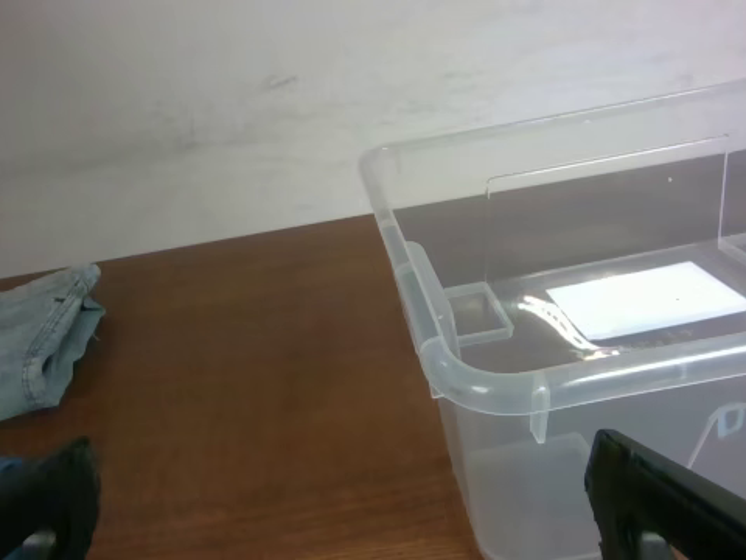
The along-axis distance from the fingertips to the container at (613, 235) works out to 33.5 cm.
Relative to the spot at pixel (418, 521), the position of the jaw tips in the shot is higher.
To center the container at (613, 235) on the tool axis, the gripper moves 22.9 cm to the right and 8.2 cm down.
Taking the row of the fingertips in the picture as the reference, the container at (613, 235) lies above it.
